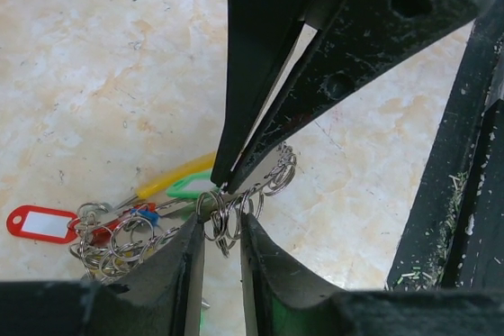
Q: Which side of the green tag seen at (194, 185), right or left from the camera's view, is nearer to the red tag seen at (31, 222) for a hand to reach in?
Options: left | right
A: left
Q: In the camera image, is it false that the red tag seen at (31, 222) isn't on the green tag seen at (194, 185)'s right?
Options: no | yes
A: no
